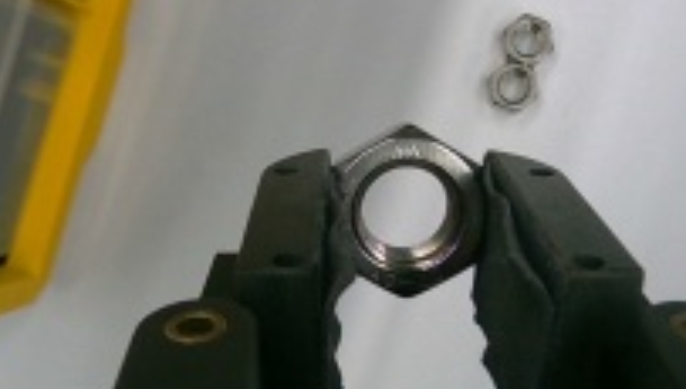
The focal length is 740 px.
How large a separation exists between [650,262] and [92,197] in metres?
0.268

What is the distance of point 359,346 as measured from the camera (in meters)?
0.351

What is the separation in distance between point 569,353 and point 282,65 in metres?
0.287

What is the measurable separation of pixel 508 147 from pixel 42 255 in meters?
0.222

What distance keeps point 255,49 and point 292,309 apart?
0.283 meters

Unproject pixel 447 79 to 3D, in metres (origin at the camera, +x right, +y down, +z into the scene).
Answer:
(0.049, -0.053, 0.345)

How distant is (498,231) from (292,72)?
0.262 metres

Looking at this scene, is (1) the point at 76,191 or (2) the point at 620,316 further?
(1) the point at 76,191

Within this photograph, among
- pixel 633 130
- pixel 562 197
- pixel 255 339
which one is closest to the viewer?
pixel 255 339

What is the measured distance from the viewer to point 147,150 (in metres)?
0.357

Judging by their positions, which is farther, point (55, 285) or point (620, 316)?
point (55, 285)

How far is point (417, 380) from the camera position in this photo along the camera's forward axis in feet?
1.146

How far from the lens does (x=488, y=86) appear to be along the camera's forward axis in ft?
1.119

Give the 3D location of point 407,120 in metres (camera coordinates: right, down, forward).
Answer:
(0.030, -0.034, 0.347)

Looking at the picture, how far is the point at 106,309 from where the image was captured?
36.1cm

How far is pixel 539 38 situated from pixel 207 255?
185mm

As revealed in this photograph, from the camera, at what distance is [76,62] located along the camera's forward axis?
333mm

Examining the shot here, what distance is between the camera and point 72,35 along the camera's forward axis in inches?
12.95

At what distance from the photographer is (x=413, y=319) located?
0.349m

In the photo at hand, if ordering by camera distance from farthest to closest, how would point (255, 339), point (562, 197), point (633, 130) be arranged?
point (633, 130) → point (562, 197) → point (255, 339)

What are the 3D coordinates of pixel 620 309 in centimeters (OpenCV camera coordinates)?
(3.1, 1.3, 7.9)

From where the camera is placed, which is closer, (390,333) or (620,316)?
(620,316)

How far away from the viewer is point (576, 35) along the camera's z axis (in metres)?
0.340
